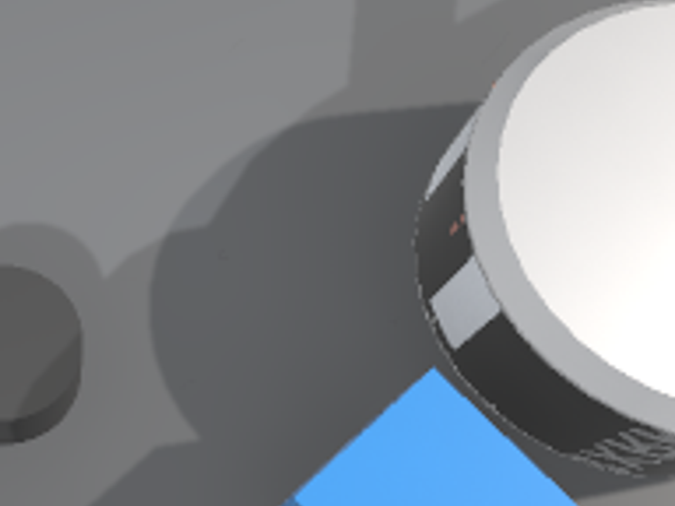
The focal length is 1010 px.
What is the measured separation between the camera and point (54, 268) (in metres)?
0.202

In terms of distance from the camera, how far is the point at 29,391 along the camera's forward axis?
6.76 inches

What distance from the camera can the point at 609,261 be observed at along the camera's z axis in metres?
0.190

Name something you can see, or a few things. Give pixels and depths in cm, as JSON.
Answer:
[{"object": "cap", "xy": [1, 353], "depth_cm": 17.3}]

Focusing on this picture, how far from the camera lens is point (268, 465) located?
0.197 metres
